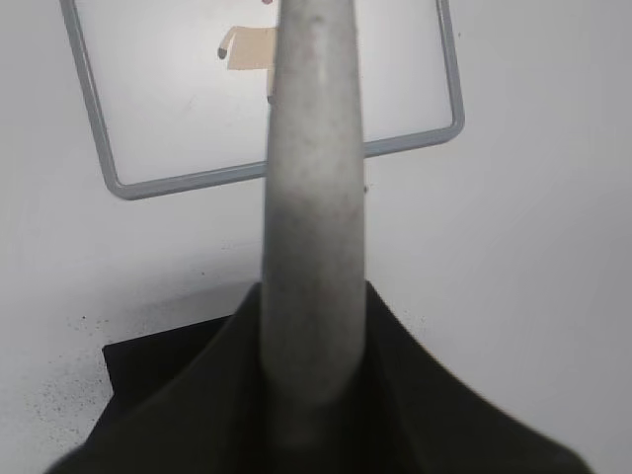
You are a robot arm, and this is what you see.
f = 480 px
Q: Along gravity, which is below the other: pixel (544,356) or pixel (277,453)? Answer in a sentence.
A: It's pixel (544,356).
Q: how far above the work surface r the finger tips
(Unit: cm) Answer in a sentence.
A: I'd estimate 18.7 cm.
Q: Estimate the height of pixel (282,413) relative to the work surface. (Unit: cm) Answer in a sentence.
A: It's 22.3 cm up.
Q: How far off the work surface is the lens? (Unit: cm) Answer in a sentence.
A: It's 30.4 cm up.
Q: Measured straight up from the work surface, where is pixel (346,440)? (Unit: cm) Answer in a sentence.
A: It's 22.3 cm up.
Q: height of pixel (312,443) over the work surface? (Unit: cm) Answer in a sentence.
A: It's 22.4 cm up.
